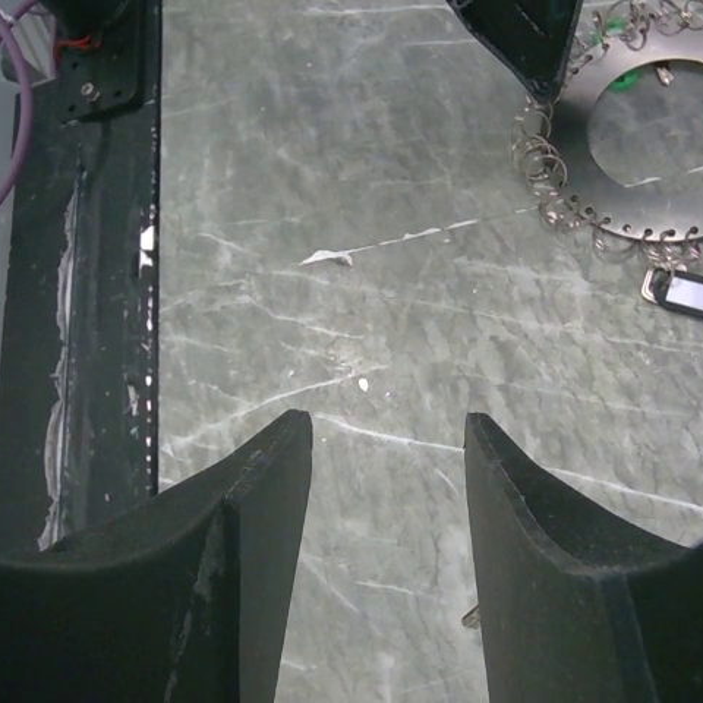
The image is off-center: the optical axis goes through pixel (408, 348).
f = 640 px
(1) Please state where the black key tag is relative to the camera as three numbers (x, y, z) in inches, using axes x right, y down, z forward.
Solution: (5.8, -1.0, 12.8)
